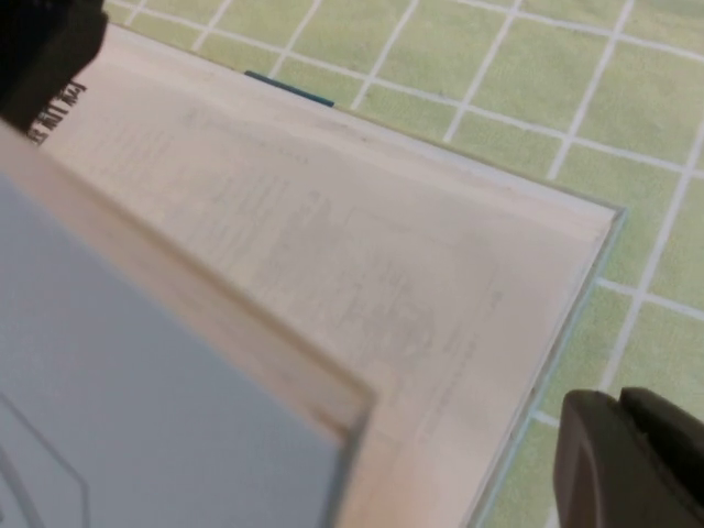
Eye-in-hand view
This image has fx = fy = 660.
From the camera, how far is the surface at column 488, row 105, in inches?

11.3 inches

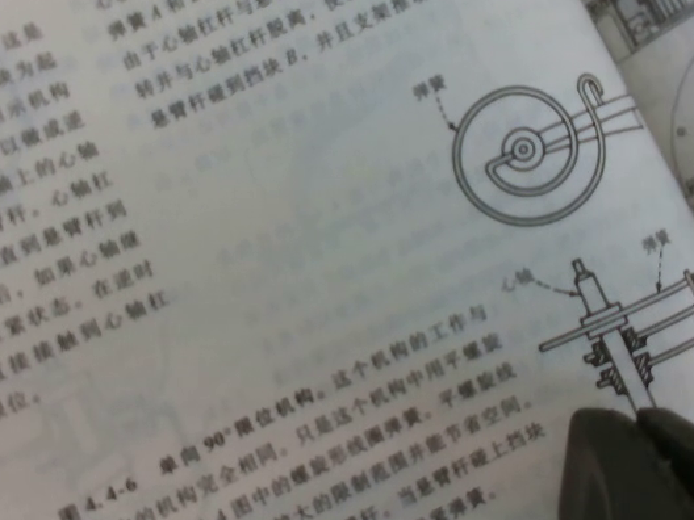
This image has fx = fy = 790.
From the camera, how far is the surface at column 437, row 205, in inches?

5.4 inches

